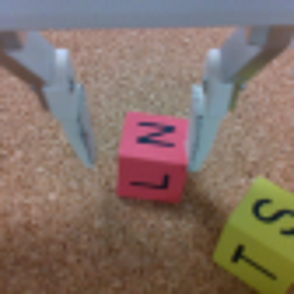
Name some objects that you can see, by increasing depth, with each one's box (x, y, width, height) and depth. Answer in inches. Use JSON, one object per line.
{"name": "yellow letter cube", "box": [214, 178, 80, 116], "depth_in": 6.1}
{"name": "red letter cube", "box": [119, 112, 70, 91], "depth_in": 7.1}

